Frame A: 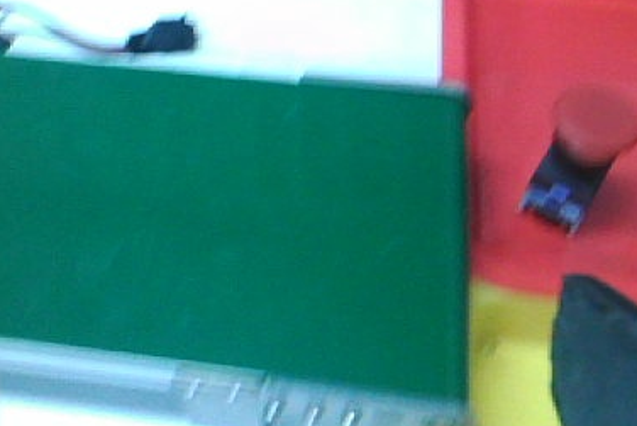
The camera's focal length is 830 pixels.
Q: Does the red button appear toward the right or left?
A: right
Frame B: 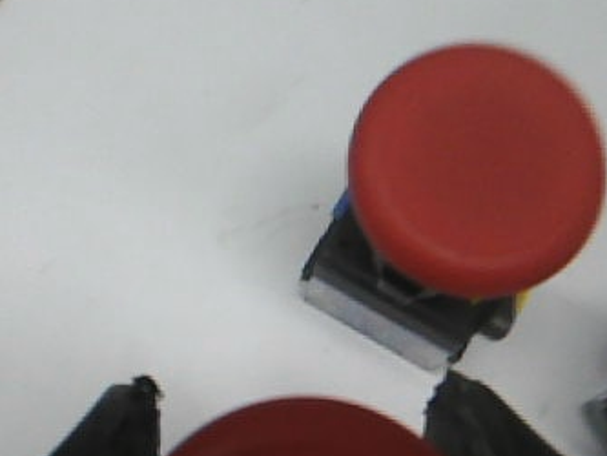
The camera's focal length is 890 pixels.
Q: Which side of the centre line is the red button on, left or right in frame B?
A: right
